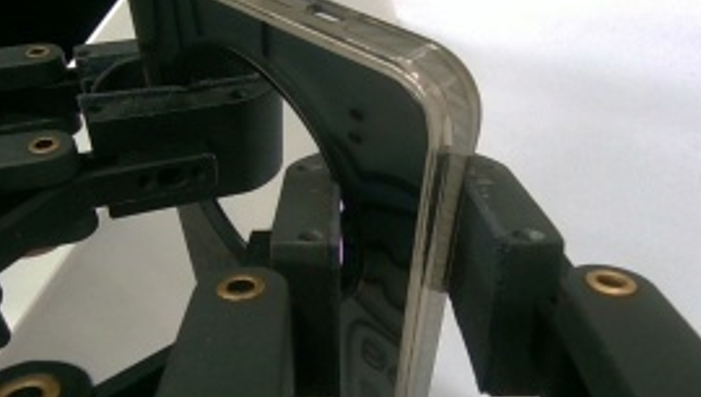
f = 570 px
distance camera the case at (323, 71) 9.0 cm
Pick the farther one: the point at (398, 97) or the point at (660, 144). the point at (660, 144)
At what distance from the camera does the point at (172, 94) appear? 10.3 cm
